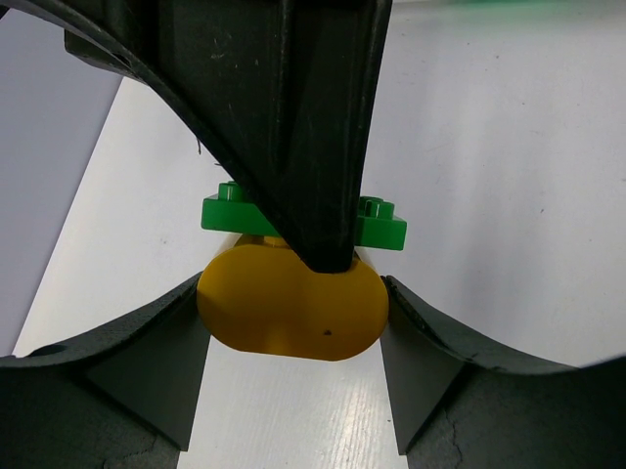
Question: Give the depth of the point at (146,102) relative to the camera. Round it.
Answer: 47 centimeters

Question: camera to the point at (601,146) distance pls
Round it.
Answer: 33 centimeters

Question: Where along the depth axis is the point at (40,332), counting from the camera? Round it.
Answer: 42 centimeters

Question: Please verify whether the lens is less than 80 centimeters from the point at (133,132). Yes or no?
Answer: yes

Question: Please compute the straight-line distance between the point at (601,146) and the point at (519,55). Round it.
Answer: 12 centimeters

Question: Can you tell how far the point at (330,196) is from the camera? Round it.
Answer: 10 centimeters

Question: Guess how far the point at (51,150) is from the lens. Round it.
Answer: 43 centimeters

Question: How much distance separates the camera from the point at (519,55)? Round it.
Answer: 37 centimeters

